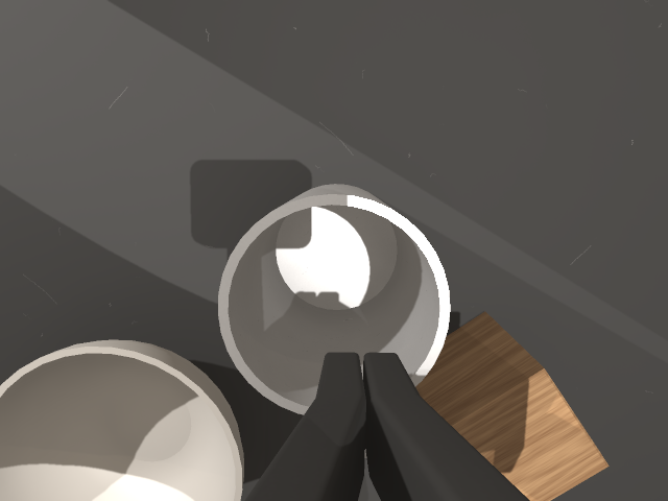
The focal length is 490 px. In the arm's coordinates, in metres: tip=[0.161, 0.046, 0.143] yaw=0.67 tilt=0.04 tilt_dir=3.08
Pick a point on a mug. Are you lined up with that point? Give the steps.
Mug: at (330, 292)
Spot straight below the gripper: (351, 289)
Error right in the picture ≈ -0.010 m
Error up in the picture ≈ -0.002 m
Picture right, in the arm's axes = (cos(yaw), sin(yaw)) = (cos(0.67), sin(0.67)) = (0.784, 0.621)
Picture up, in the arm's axes = (-sin(yaw), cos(yaw)) = (-0.621, 0.784)
Move = error right × picture right + error up × picture up = -0.010 × (0.784, 0.621) + (-0.002) × (-0.621, 0.784) = (-0.007, -0.008) m
New position = tip + move = (0.161, 0.046) + (-0.007, -0.008) = (0.154, 0.038) m
Distance to move = √((-0.007)² + (-0.008)²) = 0.011 m
Lined up (within 0.02 m)? 0.011 < 0.02, so yes
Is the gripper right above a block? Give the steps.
Block: at (509, 410)
Spot straight below the gripper: (351, 289)
Error right in the picture ≈ 0.059 m
Error up in the picture ≈ -0.027 m
Picture right, in the arm's axes = (cos(yaw), sin(yaw)) = (cos(0.67), sin(0.67)) = (0.784, 0.621)
Picture up, in the arm's axes = (-sin(yaw), cos(yaw)) = (-0.621, 0.784)
Move = error right × picture right + error up × picture up = 0.059 × (0.784, 0.621) + (-0.027) × (-0.621, 0.784) = (0.063, 0.015) m
New position = tip + move = (0.161, 0.046) + (0.063, 0.015) = (0.224, 0.061) m
Distance to move = √(0.063² + 0.015²) = 0.065 m
Lined up (within 0.02 m)? 0.065 ≥ 0.02, so no
